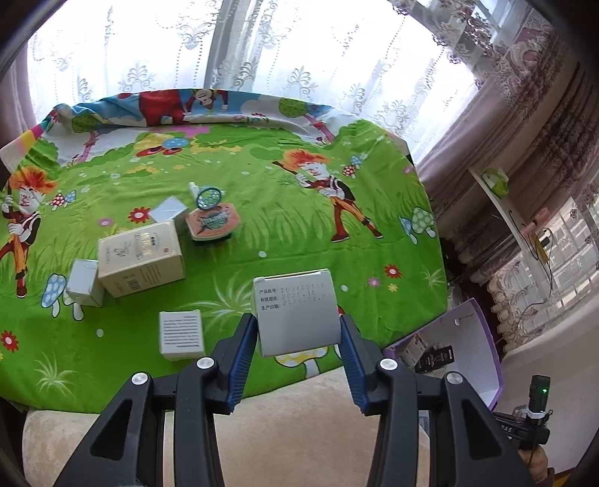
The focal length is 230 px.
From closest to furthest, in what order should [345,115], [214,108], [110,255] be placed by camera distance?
1. [110,255]
2. [214,108]
3. [345,115]

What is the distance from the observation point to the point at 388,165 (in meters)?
0.45

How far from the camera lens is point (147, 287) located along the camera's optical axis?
0.23 meters

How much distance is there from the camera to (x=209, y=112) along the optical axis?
0.46 m

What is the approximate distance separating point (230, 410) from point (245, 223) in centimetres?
28.0

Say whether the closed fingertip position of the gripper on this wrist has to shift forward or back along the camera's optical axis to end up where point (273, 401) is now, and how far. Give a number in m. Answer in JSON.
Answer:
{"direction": "forward", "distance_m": 0.065}

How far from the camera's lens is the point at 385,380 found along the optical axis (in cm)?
7.1

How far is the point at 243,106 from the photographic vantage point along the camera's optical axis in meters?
0.50

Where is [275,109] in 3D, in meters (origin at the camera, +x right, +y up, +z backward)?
(-0.054, 0.410, -0.535)

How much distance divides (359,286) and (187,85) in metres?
0.71

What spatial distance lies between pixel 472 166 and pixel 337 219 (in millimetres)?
869

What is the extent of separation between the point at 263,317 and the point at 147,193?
321 mm

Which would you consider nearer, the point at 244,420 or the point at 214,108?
the point at 244,420

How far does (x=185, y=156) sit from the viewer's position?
37.1cm

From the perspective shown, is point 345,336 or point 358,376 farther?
point 345,336

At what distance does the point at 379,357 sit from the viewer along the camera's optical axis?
0.08 meters

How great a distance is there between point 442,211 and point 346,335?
49.93 inches

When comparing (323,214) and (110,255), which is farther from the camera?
(323,214)

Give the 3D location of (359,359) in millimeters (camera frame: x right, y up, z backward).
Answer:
(25, -39, -82)

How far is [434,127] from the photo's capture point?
0.74 metres

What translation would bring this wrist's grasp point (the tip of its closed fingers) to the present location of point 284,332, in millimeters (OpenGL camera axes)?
(-5, 1, 27)

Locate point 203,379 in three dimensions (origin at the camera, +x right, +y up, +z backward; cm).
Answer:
(-3.3, -4.2, -6.9)

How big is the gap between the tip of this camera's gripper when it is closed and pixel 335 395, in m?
0.13

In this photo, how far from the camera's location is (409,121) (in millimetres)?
711

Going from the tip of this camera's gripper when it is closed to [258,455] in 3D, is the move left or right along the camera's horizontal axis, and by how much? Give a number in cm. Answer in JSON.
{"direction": "left", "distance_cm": 2.8}

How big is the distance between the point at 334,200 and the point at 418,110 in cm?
67.7

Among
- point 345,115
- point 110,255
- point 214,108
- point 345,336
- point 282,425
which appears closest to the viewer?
point 345,336
